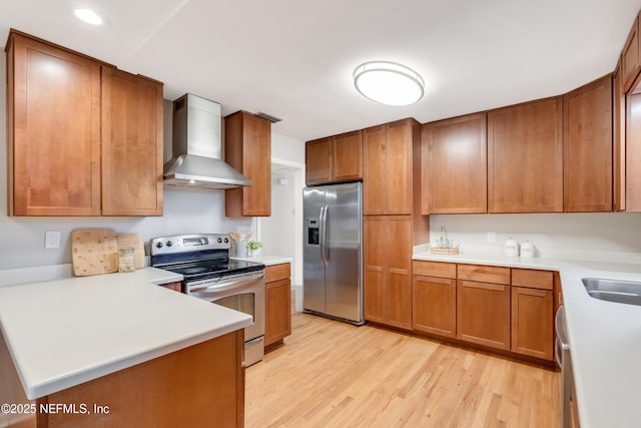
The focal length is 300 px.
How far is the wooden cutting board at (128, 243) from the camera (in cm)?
235.2
